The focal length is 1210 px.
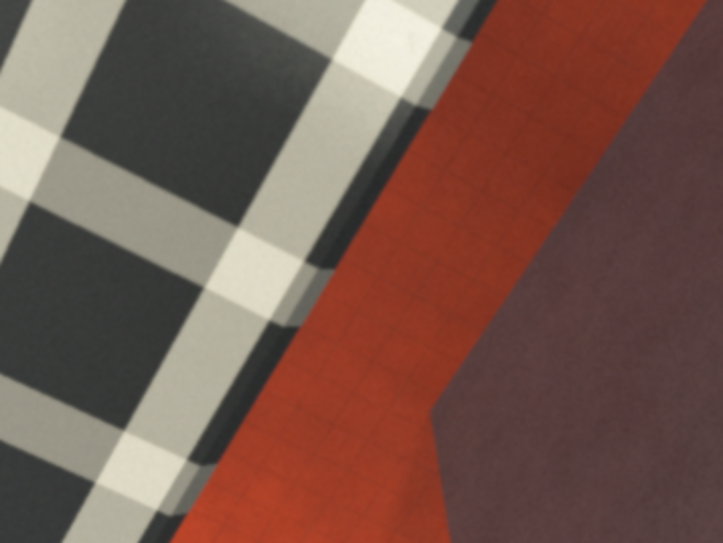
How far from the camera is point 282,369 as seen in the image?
3.513 feet

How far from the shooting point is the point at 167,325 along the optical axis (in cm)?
12.3

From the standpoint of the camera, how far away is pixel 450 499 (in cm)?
94.7

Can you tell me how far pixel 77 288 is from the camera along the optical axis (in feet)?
0.397

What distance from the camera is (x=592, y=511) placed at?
733 millimetres

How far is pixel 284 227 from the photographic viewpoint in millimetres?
119

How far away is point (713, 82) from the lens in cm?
86.9
